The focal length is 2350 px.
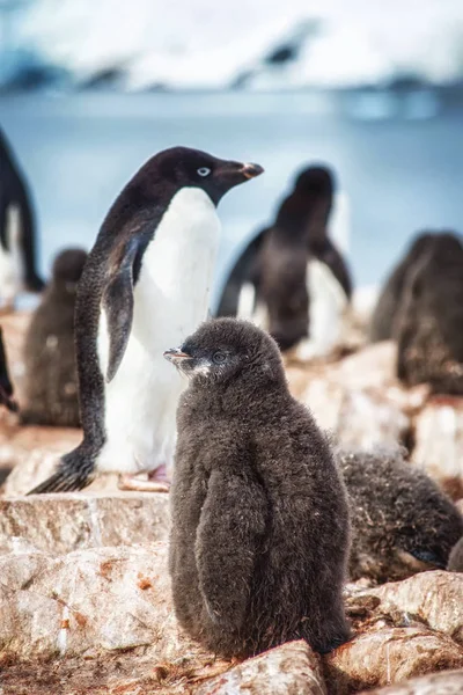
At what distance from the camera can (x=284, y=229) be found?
22.7 meters

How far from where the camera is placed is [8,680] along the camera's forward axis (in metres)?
6.38

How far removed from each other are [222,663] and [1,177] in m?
18.5

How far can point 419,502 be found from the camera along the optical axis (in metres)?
8.62

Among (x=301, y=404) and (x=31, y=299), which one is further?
(x=31, y=299)

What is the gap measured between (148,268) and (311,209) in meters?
13.3

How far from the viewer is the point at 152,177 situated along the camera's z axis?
9742mm

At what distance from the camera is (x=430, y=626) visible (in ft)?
22.4

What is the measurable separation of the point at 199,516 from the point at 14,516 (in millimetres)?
2433

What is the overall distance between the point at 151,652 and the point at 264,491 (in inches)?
34.9

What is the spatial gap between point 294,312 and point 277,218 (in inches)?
36.4

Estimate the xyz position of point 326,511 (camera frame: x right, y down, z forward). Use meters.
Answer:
(0.25, 0.42, 6.05)

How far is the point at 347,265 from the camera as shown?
78.9ft

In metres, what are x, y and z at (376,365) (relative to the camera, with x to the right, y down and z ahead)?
(1.21, 0.15, 19.69)

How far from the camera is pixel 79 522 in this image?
27.8 ft

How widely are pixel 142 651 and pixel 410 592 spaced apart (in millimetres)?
893

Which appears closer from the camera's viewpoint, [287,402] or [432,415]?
[287,402]

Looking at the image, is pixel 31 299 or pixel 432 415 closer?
pixel 432 415

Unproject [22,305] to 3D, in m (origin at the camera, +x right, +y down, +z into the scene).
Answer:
(-2.23, -0.45, 25.14)

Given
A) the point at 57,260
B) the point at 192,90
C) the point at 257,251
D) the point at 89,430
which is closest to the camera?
the point at 89,430

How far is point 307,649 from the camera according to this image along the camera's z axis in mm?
5777

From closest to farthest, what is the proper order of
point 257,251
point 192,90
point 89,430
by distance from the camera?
1. point 89,430
2. point 257,251
3. point 192,90

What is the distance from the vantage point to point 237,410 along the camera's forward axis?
6070mm
